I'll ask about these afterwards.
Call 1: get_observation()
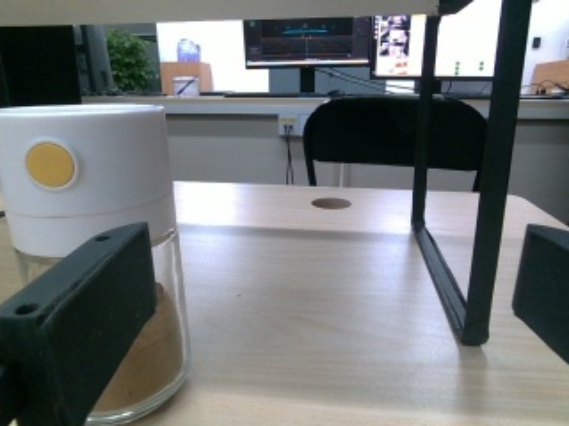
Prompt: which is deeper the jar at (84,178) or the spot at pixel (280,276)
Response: The spot at pixel (280,276), I'd say.

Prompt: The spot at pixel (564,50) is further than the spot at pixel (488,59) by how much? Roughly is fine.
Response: It's 219 cm farther away.

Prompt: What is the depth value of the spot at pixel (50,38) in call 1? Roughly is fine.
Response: Estimated at 131 cm.

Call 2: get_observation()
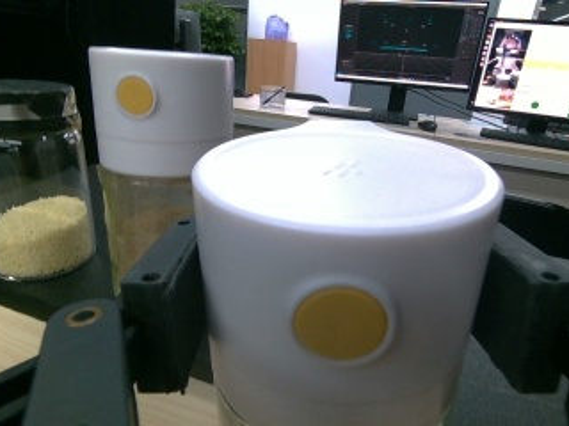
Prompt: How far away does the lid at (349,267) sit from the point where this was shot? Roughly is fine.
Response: About 6 cm.

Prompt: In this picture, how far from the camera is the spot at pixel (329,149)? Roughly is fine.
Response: Looks like 8 cm.

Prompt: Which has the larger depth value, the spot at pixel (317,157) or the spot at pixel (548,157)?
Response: The spot at pixel (548,157) is deeper.

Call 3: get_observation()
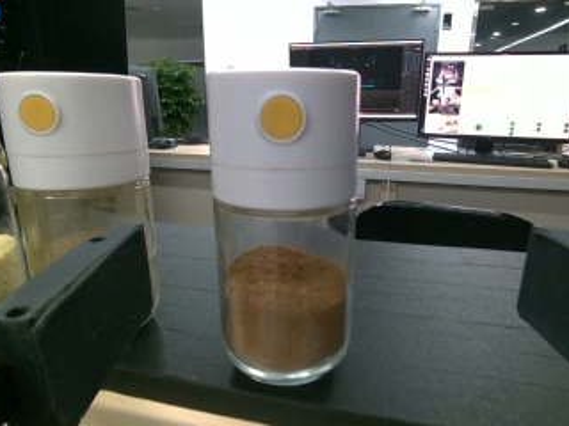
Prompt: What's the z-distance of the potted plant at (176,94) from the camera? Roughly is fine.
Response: Roughly 431 cm from the viewpoint.

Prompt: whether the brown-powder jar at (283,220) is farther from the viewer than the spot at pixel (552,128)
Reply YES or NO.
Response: NO.

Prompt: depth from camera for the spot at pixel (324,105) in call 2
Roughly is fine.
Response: Approximately 195 cm.

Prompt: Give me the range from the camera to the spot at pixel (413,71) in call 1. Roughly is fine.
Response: Approximately 167 cm.

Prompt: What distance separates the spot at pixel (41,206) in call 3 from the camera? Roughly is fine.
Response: It's about 17 cm away.

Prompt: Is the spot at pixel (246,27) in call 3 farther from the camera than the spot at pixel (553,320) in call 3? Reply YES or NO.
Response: YES.

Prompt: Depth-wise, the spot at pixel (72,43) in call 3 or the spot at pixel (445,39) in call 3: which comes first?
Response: The spot at pixel (72,43) in call 3 is in front.

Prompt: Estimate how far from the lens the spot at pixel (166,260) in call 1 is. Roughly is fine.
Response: Roughly 16 cm.

